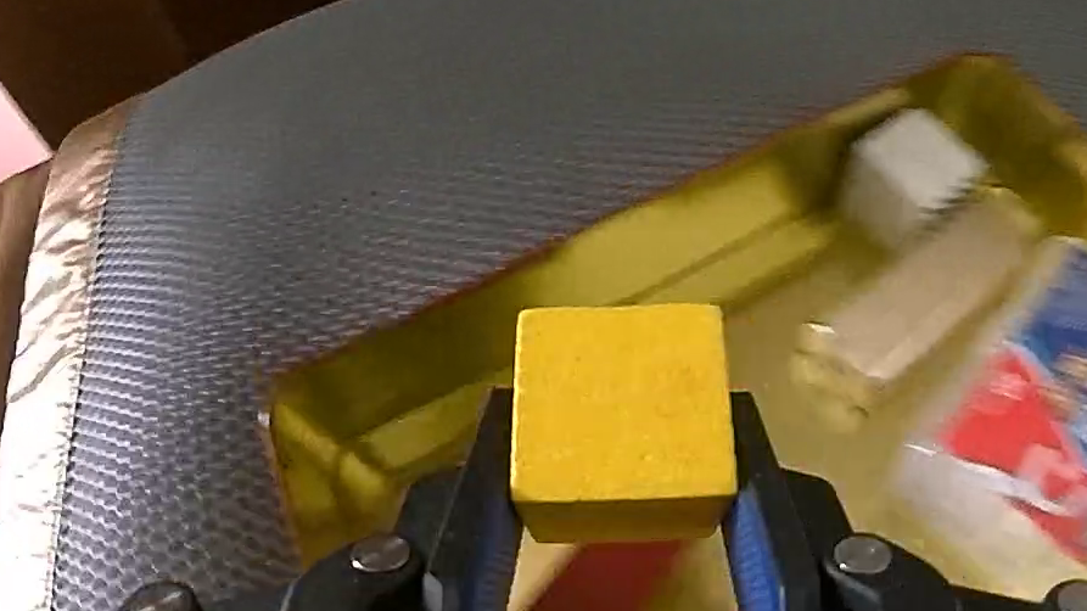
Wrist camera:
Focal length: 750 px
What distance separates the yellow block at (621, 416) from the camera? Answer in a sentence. The depth is 101 millimeters.
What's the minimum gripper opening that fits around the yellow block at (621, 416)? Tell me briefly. Something like 30 millimeters.
